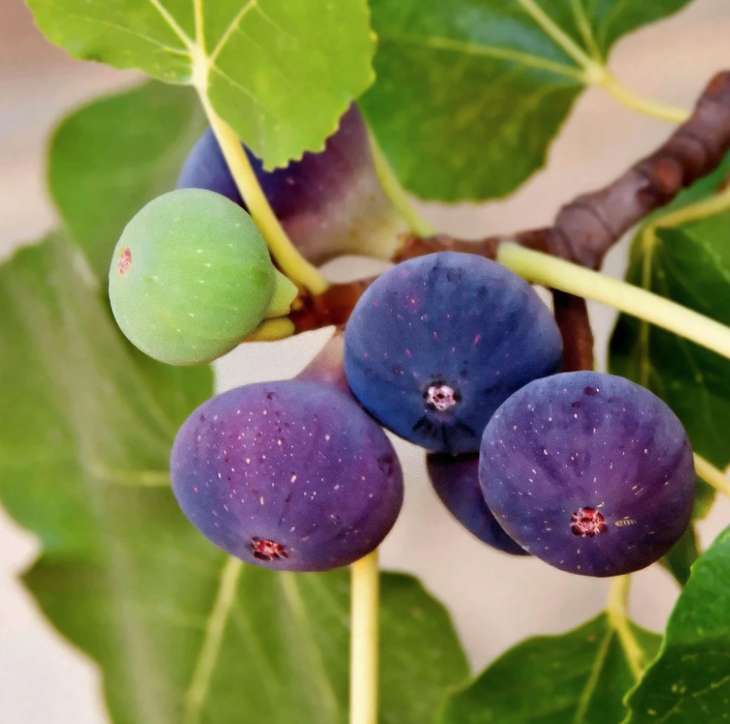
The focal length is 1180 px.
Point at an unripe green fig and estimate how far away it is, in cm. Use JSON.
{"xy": [193, 278], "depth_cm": 24.4}
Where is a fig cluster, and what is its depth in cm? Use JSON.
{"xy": [391, 378], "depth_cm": 25.5}
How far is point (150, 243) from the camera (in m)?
0.245
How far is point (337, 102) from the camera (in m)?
0.294
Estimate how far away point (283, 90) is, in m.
0.293
